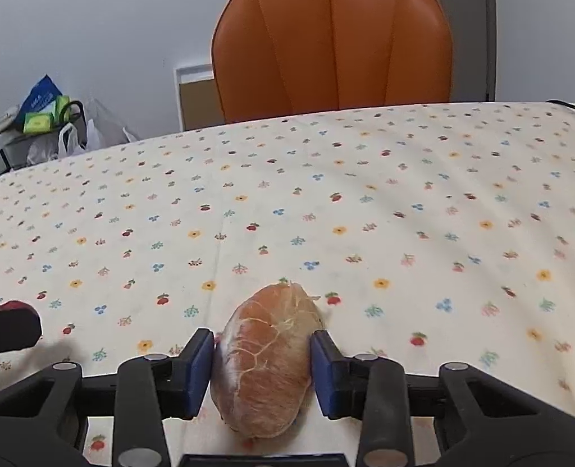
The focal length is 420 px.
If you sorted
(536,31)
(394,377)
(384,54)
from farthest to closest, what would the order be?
(536,31)
(384,54)
(394,377)

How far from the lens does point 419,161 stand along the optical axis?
0.29m

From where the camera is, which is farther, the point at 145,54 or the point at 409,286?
the point at 145,54

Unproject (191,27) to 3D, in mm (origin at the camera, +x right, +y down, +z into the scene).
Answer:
(-388, -855, 1552)

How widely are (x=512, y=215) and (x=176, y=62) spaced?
169.8cm

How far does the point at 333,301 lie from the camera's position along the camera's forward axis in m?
0.19

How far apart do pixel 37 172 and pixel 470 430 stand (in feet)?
1.54

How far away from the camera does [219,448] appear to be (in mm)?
138

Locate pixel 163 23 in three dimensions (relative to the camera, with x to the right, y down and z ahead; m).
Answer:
(-0.505, -0.879, 1.536)

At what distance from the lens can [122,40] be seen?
1570 mm

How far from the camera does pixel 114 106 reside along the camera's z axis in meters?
1.74

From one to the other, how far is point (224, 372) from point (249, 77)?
76.1 cm

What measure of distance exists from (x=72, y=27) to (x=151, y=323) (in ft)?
6.07

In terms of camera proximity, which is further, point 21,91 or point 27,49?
point 21,91

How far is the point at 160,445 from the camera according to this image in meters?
0.06

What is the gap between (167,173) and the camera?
13.23 inches

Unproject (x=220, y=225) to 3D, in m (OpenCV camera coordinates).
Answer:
(-0.042, -0.005, 0.259)

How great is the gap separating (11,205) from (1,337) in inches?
9.79

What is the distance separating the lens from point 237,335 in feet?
0.41

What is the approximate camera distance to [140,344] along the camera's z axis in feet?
0.61

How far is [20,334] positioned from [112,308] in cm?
5.7

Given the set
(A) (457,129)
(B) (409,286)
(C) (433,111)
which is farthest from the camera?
(C) (433,111)

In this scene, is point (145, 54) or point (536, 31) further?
point (145, 54)
